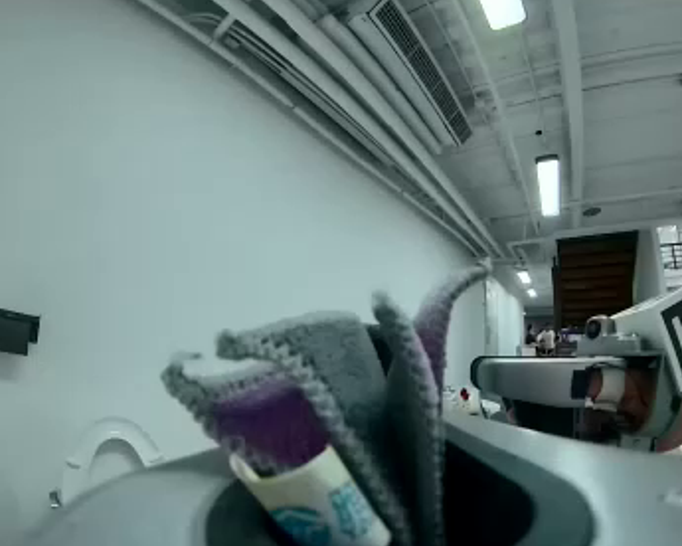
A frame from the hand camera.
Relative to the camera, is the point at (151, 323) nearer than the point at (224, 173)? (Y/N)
Y

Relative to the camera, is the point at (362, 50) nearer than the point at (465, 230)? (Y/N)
Y

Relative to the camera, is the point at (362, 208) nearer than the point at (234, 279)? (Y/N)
N

